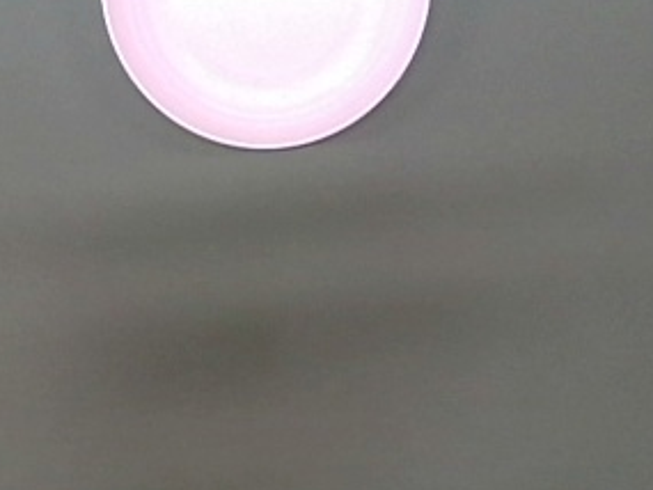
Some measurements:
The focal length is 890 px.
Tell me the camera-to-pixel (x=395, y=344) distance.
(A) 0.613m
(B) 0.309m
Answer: (A)
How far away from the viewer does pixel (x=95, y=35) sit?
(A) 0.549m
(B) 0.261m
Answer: (A)
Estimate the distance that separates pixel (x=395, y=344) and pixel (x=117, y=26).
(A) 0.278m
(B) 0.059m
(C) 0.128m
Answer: (A)
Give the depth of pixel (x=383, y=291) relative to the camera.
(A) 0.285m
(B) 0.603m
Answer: (B)
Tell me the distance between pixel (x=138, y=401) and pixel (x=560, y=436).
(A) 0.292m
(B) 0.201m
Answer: (A)
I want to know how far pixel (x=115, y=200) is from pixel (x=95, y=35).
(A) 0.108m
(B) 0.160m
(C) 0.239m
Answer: (A)
